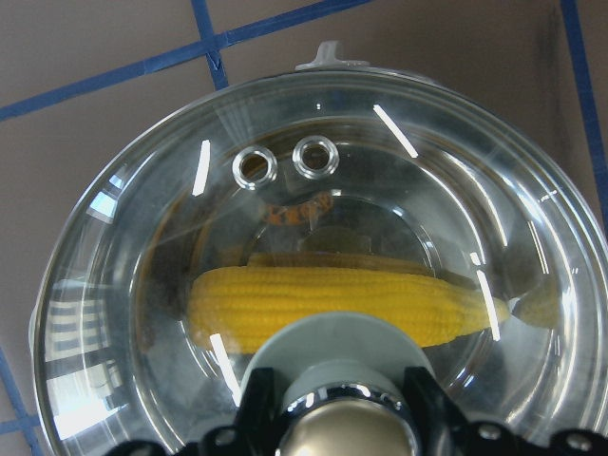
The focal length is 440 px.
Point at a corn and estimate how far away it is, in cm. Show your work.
Position in the image: (245, 303)
Endpoints: (188, 309), (486, 309)
Size in the image = 486 - 188 = 298 px
True size ~ 15.4 cm
Distance = focal length * true size / size in the image = 440 * 15.4 / 298 = 22.7 cm
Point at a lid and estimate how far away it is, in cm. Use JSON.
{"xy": [492, 282], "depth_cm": 22.1}
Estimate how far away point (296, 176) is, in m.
0.229
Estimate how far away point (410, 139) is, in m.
0.203
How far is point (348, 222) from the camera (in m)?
0.242
